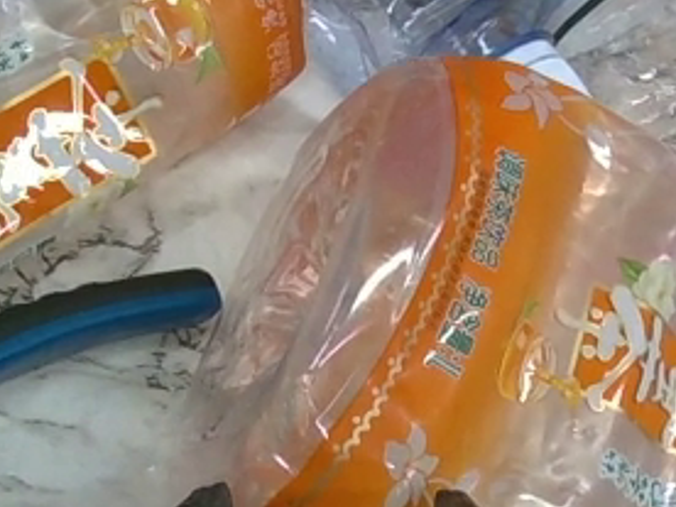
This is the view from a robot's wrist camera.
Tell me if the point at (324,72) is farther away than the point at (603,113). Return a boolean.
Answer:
True
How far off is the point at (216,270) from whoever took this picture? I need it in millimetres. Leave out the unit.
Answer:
215
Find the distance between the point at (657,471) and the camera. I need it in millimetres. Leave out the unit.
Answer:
165
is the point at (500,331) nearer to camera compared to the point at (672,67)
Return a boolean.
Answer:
True
